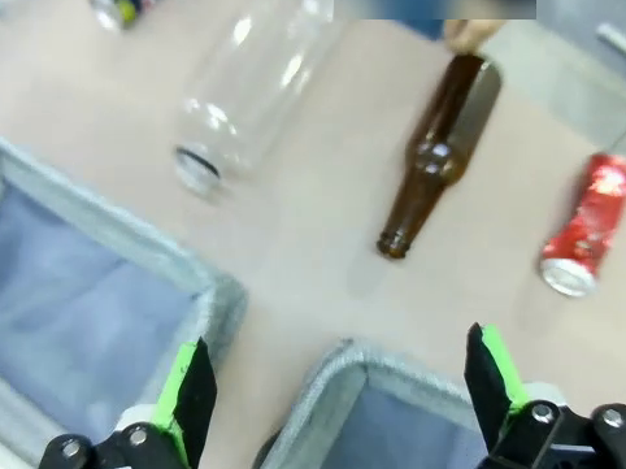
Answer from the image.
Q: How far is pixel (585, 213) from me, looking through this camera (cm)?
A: approx. 36.1 cm
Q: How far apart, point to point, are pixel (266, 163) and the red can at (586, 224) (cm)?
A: approx. 27.6 cm
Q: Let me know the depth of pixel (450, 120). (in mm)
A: approx. 363 mm
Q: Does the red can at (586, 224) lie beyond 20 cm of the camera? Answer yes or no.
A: yes
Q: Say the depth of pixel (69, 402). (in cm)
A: approx. 32.9 cm
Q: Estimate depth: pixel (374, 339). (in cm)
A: approx. 34.9 cm
